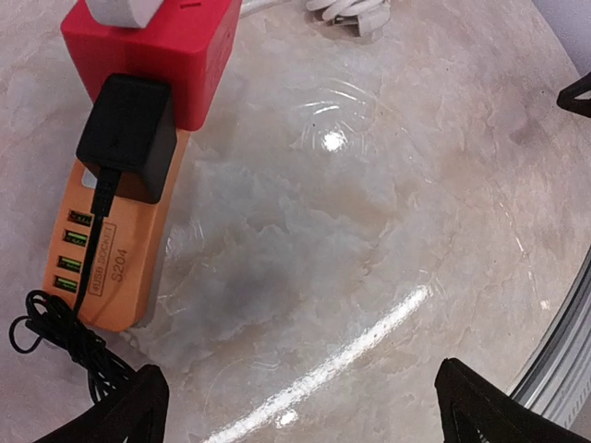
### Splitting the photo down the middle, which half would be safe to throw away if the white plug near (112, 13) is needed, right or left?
right

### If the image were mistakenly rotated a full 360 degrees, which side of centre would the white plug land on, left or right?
left

